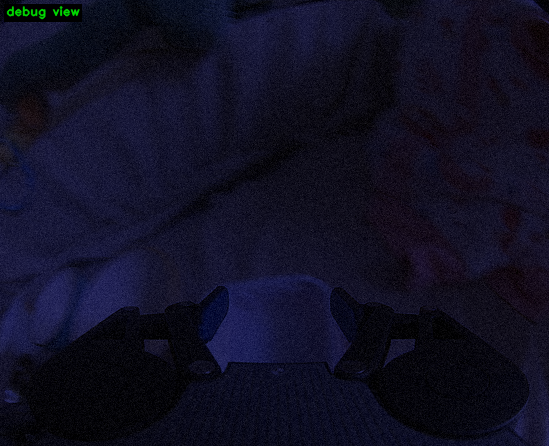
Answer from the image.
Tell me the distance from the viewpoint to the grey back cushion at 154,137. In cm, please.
39.9cm
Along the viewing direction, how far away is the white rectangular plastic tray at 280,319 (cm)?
22.6cm
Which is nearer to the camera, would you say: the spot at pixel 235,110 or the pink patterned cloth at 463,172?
the pink patterned cloth at 463,172
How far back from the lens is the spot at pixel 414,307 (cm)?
19.9cm
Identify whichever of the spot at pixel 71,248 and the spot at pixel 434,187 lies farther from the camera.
the spot at pixel 71,248
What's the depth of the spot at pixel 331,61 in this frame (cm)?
39.7cm
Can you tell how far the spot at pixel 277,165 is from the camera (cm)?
42.5cm
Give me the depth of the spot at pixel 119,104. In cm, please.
34.5cm
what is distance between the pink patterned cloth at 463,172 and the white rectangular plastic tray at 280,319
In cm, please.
23.3cm
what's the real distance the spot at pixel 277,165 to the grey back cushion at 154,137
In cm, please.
22.9cm
